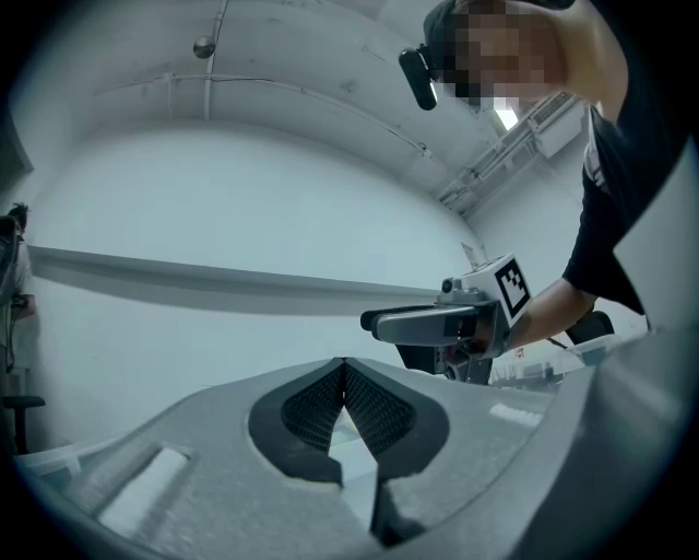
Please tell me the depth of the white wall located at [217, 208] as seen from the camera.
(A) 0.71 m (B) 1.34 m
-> (A) 0.71 m
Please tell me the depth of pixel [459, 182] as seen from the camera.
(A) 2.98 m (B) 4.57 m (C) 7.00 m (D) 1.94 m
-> (D) 1.94 m
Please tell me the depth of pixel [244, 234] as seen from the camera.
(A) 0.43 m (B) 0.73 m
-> (B) 0.73 m
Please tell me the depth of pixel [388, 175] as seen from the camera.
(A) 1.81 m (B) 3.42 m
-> (A) 1.81 m
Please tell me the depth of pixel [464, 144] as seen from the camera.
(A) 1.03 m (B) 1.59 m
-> (B) 1.59 m
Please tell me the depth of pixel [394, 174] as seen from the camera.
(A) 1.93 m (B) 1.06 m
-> (A) 1.93 m
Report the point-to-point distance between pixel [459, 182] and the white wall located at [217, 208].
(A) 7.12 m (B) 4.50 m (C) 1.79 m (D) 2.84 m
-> (D) 2.84 m
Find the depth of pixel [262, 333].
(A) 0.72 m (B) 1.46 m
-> (A) 0.72 m
